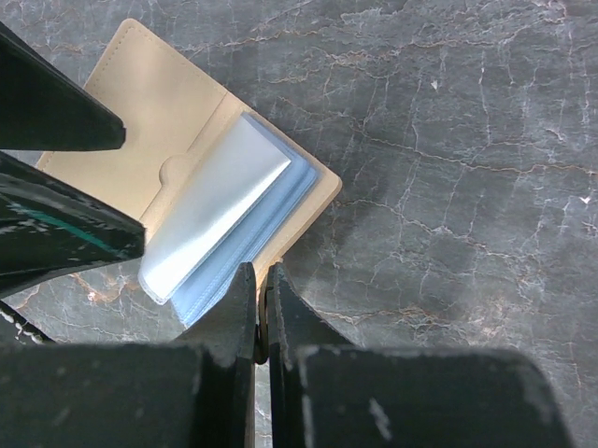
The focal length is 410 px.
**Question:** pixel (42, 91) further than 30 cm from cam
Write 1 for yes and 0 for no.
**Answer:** 0

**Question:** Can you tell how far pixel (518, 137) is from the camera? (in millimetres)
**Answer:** 180 mm.

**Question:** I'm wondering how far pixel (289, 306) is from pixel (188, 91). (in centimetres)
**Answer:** 14.8 cm.

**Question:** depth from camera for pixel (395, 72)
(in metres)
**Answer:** 0.199 m.

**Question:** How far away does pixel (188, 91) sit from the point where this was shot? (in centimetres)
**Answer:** 20.5 cm.

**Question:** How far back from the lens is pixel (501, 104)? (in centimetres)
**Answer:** 18.3 cm.

